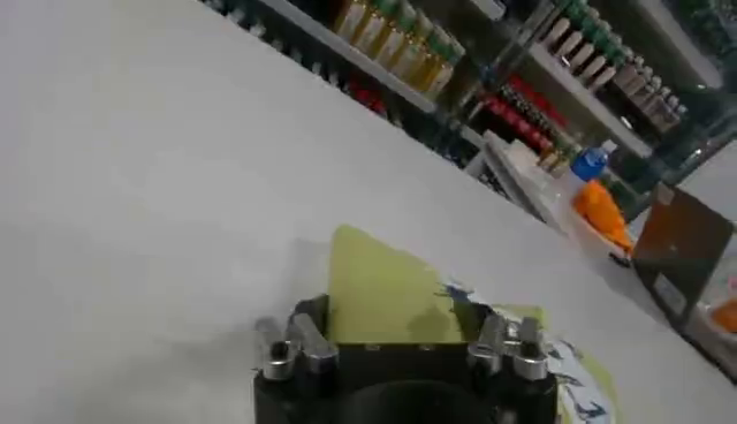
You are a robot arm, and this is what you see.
I want to know how far the point at <323, 106> is from the camera. ~16.8 in
How much further from the lens than the point at <682, 346> is the point at <670, 153>? ~37.7 in
How far back from the lens is the point at <466, 36>? ~50.0 in
Could you tell me how far apart the point at <466, 36> and the point at <323, 106> really are? ~41.1 in
I need to know which of the point at <181, 99> and the point at <533, 99> is farther from the camera. The point at <533, 99>
Estimate the distance between the camera and the point at <122, 277>. ~6.5 in
how far away is the point at <670, 153> from the point at <122, 277> ~78.5 in
